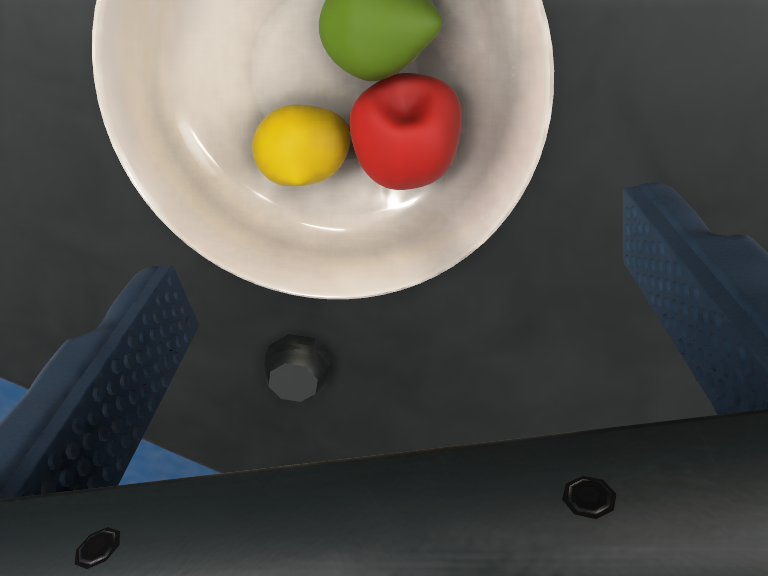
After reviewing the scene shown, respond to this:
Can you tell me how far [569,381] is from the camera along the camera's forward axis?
39.6 cm

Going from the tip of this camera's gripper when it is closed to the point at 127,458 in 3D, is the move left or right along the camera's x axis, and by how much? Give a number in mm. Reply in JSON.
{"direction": "left", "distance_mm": 55}

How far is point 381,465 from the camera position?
0.07m

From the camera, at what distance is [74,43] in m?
0.30

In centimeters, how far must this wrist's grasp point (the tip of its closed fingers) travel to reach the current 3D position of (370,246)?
16.5

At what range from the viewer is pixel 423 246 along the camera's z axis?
30.3 centimetres

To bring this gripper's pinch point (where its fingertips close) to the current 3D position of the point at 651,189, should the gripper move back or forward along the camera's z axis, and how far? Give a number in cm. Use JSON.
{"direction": "back", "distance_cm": 1.8}

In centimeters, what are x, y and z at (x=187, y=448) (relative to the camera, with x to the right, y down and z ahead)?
(-14.4, 11.8, 44.5)

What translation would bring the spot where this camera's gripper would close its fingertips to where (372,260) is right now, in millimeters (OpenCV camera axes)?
(-8, -8, 158)

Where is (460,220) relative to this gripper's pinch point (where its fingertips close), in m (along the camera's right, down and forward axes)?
(0.035, -0.026, 0.142)

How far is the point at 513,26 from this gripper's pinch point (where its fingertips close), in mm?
149

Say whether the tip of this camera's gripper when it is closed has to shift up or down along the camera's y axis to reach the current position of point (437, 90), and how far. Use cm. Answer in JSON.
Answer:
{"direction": "up", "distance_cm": 7.9}

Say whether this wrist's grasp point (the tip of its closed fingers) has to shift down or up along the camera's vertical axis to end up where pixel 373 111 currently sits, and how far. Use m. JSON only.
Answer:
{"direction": "up", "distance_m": 0.069}

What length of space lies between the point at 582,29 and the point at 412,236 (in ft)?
0.41

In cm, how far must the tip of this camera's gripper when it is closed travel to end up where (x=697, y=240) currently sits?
6.9

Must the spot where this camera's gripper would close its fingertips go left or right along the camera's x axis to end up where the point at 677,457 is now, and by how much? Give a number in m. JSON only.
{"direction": "right", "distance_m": 0.026}

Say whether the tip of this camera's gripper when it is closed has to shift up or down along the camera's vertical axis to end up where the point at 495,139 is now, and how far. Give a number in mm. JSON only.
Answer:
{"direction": "up", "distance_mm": 63}

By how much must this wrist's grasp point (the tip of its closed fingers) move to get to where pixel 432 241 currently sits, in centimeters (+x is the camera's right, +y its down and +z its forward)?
(2.2, -1.7, 14.9)

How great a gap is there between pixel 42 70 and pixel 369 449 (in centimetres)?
30.8

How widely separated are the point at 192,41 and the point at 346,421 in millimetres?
260
